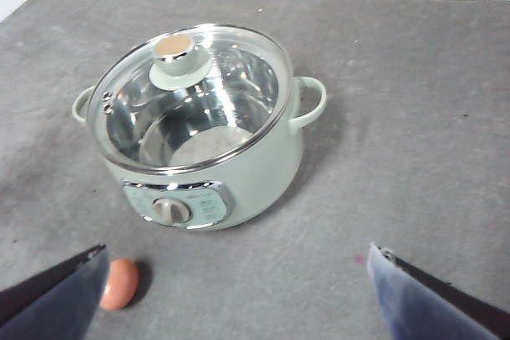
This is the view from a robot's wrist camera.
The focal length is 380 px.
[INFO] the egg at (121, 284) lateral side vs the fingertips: left
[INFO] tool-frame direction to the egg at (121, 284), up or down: down
